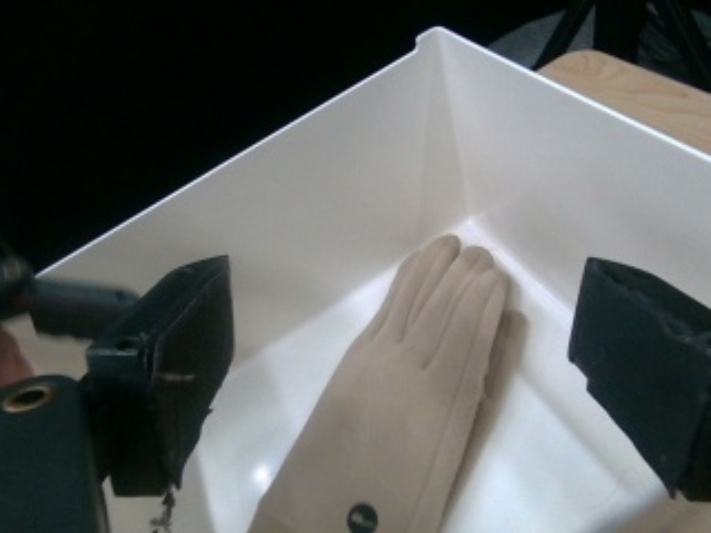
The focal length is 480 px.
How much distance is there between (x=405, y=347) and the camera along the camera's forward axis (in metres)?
0.27

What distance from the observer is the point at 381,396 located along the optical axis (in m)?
0.26

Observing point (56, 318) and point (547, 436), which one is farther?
point (547, 436)

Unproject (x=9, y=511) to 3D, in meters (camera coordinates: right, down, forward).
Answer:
(-0.033, 0.023, 0.046)

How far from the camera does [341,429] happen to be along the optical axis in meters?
0.26

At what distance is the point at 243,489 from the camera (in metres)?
0.28

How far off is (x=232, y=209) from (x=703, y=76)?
1.28 meters

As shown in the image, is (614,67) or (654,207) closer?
(654,207)

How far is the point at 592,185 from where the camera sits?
20.9cm

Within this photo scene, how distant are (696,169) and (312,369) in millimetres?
231

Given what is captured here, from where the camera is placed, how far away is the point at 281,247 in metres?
0.29

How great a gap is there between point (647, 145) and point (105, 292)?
0.20 metres

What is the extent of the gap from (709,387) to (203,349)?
75mm

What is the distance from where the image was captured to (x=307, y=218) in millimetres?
286

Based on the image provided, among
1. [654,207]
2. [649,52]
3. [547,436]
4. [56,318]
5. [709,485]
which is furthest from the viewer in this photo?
[649,52]

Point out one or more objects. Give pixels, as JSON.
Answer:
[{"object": "small dark button", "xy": [363, 518]}]

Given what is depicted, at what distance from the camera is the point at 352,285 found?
335 millimetres

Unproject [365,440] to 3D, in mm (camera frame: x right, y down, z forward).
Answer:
(5, 90, 249)
